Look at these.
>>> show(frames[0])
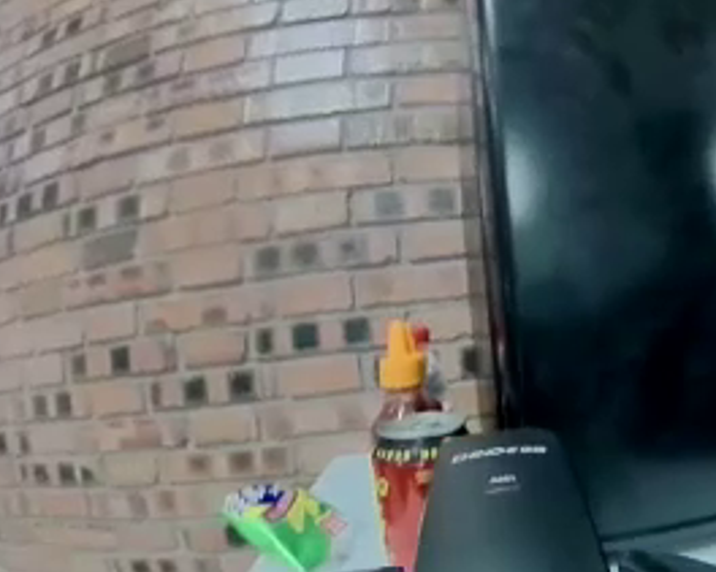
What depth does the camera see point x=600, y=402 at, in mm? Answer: 200 millimeters
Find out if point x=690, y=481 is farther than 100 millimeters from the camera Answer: yes
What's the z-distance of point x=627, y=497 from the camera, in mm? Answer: 188 millimeters
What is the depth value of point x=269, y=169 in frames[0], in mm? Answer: 674 millimeters
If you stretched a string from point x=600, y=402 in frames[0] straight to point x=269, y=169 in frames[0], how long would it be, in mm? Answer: 601 millimeters
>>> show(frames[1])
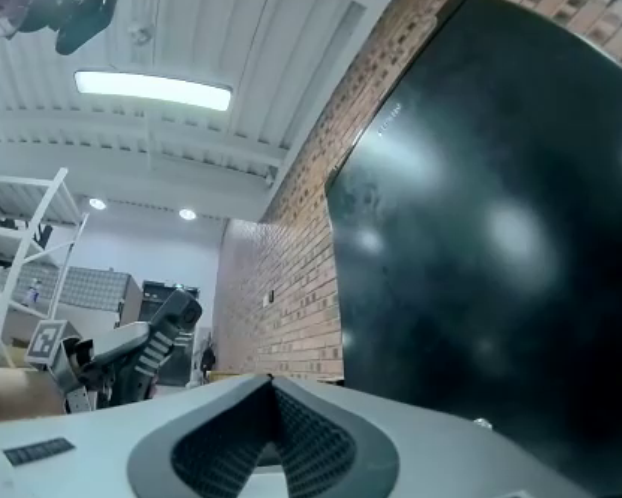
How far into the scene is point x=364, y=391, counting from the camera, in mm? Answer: 253 millimeters
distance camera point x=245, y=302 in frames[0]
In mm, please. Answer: 657 millimeters
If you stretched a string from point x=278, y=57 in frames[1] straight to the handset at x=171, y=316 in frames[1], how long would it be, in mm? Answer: 2006 millimeters
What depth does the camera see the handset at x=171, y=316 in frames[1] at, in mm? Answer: 238 millimeters
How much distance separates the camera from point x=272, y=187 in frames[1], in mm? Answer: 2270 millimeters
